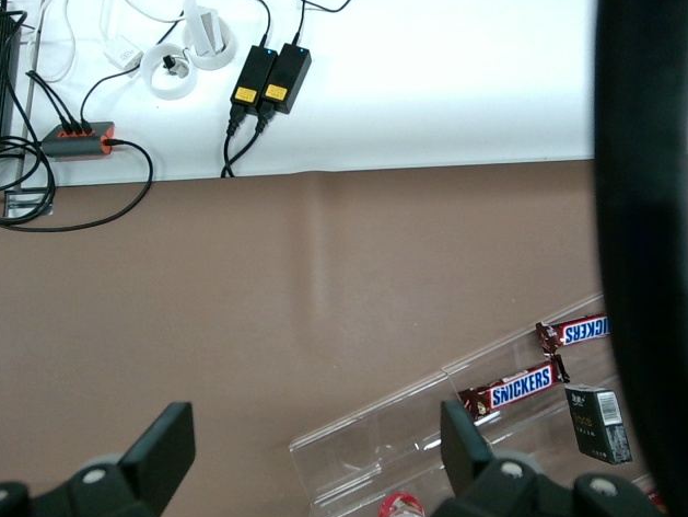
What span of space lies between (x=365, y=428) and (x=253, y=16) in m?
0.657

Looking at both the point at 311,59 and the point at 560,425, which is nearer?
the point at 560,425

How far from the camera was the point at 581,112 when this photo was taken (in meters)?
0.659

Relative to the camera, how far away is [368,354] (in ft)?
1.900

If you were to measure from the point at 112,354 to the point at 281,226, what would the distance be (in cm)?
28.5

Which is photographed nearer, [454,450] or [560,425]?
[454,450]

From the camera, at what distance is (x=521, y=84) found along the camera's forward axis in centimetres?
67.1

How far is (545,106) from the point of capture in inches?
26.01

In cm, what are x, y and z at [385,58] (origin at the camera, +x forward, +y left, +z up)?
(69.5, -6.7, 32.0)

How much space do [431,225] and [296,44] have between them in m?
0.358

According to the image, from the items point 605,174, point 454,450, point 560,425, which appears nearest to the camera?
point 454,450

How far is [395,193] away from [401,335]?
21.9 centimetres

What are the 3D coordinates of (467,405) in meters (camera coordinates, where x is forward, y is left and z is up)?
(0.519, -0.148, -0.176)

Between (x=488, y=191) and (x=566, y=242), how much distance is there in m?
0.133

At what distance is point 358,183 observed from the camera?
67.2cm

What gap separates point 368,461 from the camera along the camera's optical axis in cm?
54.5

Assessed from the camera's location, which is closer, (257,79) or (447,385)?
(447,385)

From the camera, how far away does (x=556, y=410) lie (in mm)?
534

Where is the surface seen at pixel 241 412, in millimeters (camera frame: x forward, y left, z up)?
(564, 133, -199)

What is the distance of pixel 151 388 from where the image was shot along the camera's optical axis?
1.886 feet

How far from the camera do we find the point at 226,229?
2.099 ft

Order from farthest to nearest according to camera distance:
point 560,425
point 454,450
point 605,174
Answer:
1. point 605,174
2. point 560,425
3. point 454,450

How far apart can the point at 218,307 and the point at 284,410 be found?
0.165 metres
